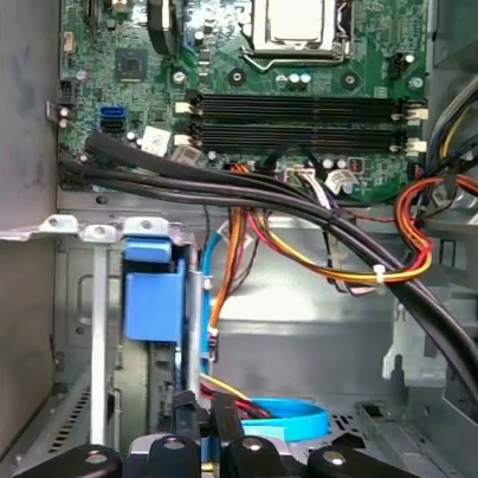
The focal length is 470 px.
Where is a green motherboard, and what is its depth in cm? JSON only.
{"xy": [111, 66], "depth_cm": 31.6}
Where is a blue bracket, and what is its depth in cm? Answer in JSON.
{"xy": [154, 296], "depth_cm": 18.0}
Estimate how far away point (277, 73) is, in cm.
31.2
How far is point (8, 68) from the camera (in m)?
0.241
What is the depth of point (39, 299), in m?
0.303
